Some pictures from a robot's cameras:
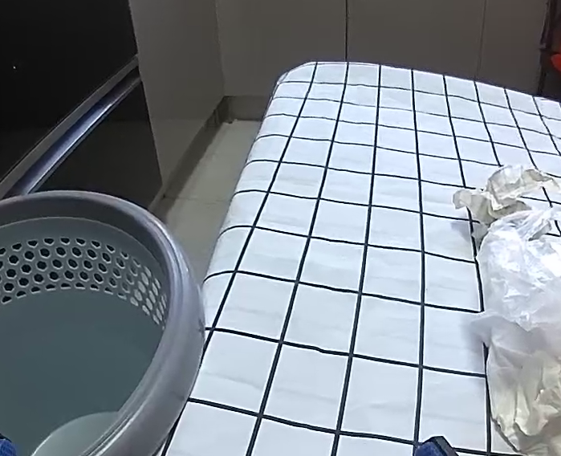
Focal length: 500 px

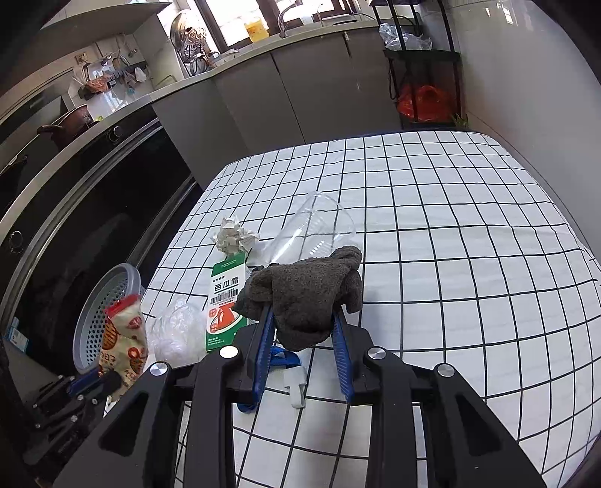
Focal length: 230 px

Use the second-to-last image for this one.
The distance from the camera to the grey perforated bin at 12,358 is 38.4 cm.
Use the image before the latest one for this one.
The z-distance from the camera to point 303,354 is 25.6 cm.
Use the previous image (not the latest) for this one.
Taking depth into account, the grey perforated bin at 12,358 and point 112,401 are 11.3 cm apart.
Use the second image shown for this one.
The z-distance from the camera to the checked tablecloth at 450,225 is 23.2 cm.
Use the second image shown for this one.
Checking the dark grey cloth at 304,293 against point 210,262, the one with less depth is the dark grey cloth at 304,293.
